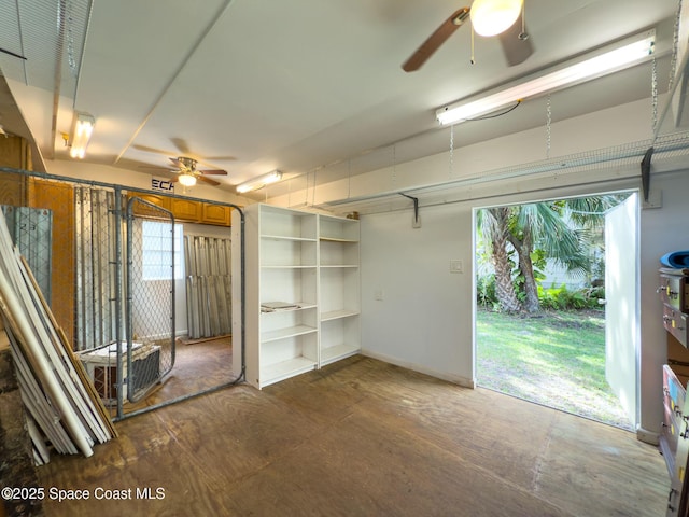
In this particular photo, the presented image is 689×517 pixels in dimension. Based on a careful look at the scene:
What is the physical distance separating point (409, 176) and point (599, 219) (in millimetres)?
4207

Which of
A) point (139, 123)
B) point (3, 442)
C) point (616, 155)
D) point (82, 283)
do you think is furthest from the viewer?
point (82, 283)

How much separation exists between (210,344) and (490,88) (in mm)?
5144

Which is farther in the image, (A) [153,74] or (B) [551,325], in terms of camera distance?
(B) [551,325]

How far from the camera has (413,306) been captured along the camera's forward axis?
11.4 feet

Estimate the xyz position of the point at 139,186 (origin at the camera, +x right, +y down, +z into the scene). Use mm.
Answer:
(-3344, -1167, 4242)

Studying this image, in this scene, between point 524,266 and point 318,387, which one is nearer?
point 318,387

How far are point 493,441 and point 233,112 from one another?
359 centimetres

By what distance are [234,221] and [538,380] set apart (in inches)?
164

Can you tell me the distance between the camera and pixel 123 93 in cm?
211

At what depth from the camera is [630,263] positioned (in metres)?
2.31

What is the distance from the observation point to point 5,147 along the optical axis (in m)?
2.46

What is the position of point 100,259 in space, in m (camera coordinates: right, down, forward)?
(-3.30, 0.01, 3.52)

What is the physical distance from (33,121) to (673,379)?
5.68 meters

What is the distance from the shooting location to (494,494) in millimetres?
1606

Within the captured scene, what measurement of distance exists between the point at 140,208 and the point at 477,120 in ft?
16.2

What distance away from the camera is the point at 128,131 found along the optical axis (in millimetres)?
2789

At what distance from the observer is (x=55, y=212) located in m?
3.24

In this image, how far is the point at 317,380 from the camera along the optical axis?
3.13 meters

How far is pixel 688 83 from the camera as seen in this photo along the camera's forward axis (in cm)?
106

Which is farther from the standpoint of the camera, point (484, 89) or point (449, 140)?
point (449, 140)

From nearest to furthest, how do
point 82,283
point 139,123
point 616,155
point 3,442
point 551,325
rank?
point 3,442, point 616,155, point 139,123, point 82,283, point 551,325

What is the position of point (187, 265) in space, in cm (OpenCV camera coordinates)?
(-287, 13, 477)
